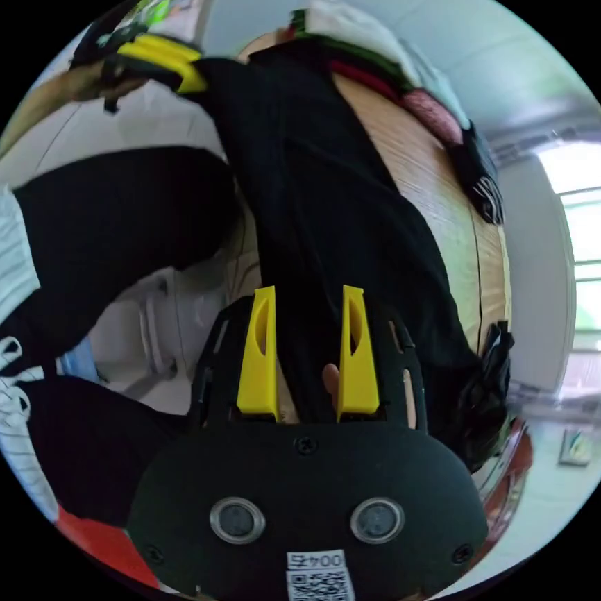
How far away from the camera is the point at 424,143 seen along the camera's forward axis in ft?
2.530

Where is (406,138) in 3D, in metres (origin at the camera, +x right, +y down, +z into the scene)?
(0.542, -0.848, 0.703)

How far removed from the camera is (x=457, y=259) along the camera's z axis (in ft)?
2.637

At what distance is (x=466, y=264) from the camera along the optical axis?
0.853 m

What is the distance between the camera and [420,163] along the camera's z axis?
0.722 metres

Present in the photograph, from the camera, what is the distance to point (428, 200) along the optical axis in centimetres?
71.7

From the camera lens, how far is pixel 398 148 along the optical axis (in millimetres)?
666

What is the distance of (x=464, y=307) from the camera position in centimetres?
83.1

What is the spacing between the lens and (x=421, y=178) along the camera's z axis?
2.334 ft

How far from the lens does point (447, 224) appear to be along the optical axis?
774mm
